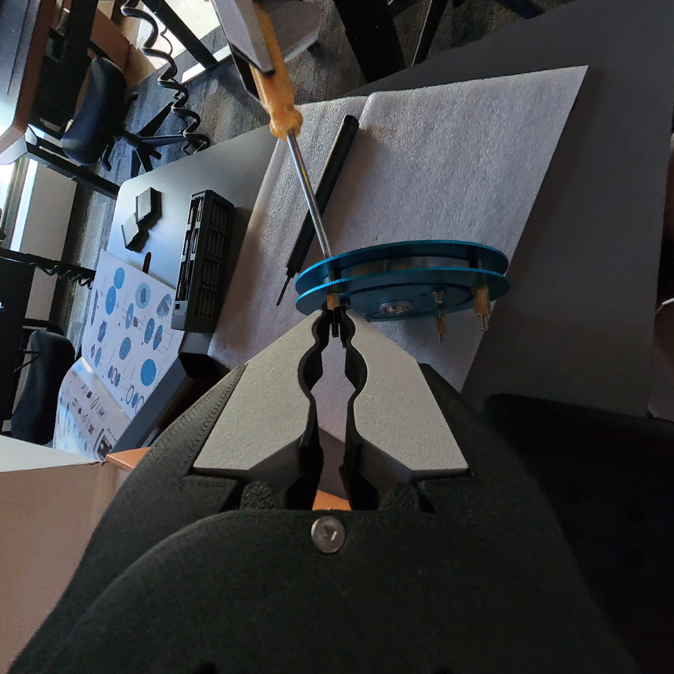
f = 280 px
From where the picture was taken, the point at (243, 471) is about 6.4cm away.
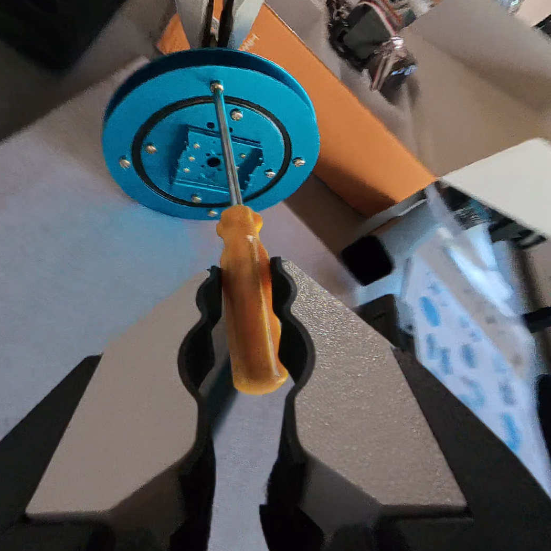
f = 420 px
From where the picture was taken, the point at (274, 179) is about 25.8cm away.
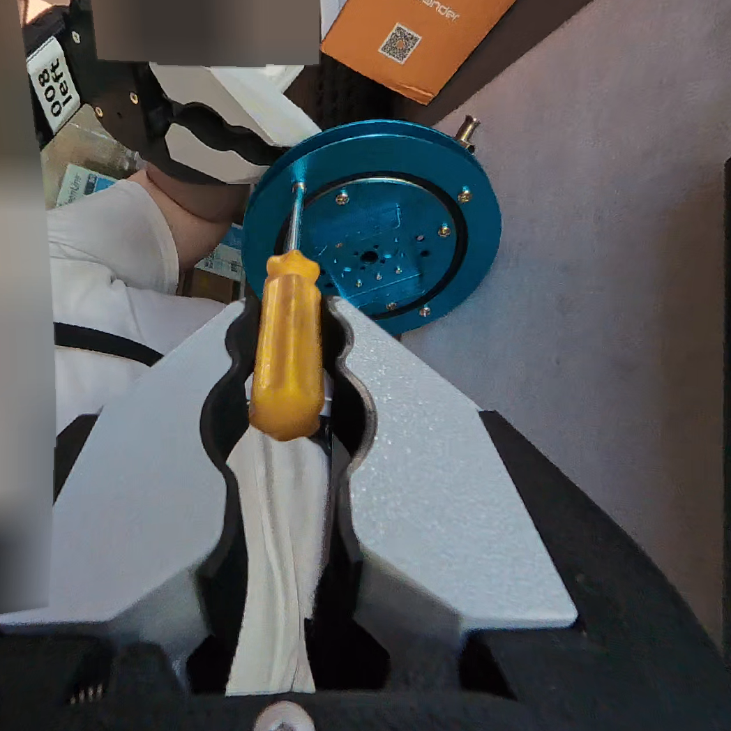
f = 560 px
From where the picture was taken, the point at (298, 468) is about 37.5cm away.
